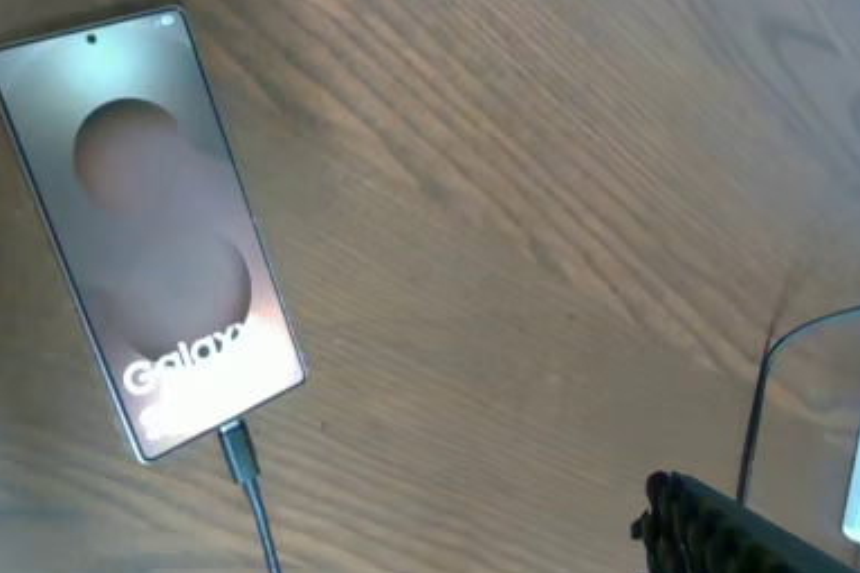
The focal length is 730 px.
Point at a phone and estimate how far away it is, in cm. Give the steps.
Pixel: (99, 86)
Opposite edges: (81, 28), (228, 421)
Span in pixels = √((228 − 81)² + (421 − 28)²) = 420 px
Physical span ≈ 16.0 cm
Distance = focal length × physical span / span in pixels = 730 × 16.0 / 420 = 27.8 cm
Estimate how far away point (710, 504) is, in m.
0.087
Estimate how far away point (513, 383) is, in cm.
38.8
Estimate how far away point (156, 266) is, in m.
0.279
